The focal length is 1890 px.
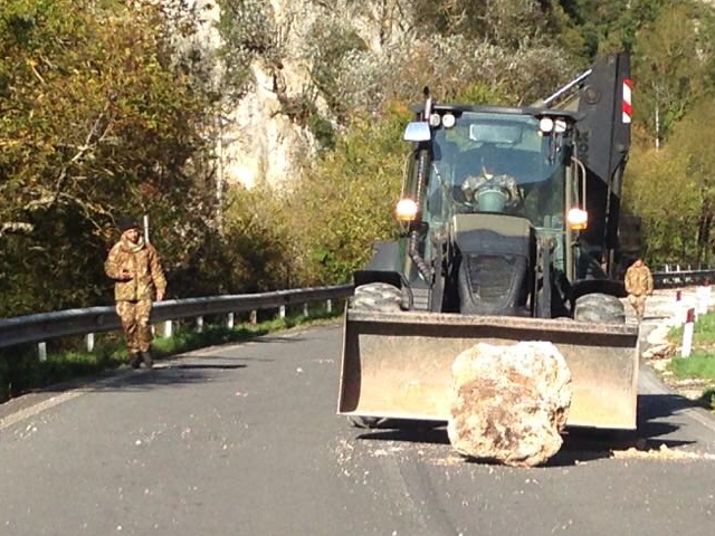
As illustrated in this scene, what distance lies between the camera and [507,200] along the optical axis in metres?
16.6

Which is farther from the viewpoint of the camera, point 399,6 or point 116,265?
point 399,6

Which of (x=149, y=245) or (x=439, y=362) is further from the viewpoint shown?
(x=149, y=245)

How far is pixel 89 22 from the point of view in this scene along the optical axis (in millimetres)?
28704

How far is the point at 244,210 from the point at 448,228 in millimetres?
26476

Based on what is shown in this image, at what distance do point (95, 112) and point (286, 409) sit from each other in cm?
1156

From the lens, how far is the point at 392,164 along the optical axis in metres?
52.6

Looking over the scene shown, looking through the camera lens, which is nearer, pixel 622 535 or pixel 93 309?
pixel 622 535

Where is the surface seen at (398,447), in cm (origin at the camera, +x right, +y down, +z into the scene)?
(31, 139, 1456)

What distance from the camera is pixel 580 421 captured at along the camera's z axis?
1423 centimetres

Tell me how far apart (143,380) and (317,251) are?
27.8m

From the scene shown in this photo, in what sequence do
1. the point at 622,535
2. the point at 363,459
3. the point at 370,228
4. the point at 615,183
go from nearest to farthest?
the point at 622,535 < the point at 363,459 < the point at 615,183 < the point at 370,228

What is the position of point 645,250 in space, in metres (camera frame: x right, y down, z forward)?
(11.76, -0.73, 76.82)

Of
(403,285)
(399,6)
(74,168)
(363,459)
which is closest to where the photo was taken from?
(363,459)

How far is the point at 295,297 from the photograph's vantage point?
40.9 metres

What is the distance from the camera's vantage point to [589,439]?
15.4 metres

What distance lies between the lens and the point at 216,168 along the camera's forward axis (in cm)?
4051

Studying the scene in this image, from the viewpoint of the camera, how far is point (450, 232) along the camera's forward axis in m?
16.3

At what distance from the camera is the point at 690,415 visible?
17952 mm

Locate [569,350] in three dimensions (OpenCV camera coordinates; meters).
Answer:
(1.62, 0.63, 14.41)

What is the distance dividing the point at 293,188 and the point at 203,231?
13575 millimetres

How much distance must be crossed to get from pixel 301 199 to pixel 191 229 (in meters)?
12.3

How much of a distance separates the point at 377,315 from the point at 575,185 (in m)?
2.92
